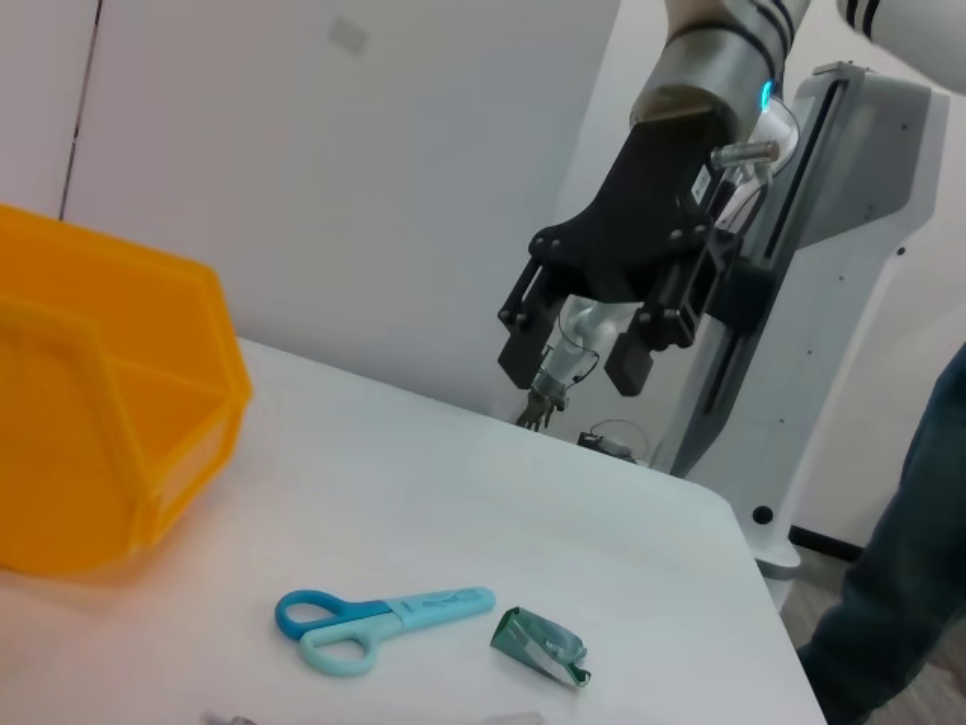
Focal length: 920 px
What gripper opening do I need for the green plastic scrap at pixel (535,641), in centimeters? ~2.3 centimeters
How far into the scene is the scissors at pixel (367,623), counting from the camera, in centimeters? ~41.4 centimeters
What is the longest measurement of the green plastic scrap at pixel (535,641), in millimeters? ~40 millimeters
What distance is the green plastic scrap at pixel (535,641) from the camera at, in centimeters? ~42.7 centimeters
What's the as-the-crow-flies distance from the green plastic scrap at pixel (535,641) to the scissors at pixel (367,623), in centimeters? ~7.8 centimeters
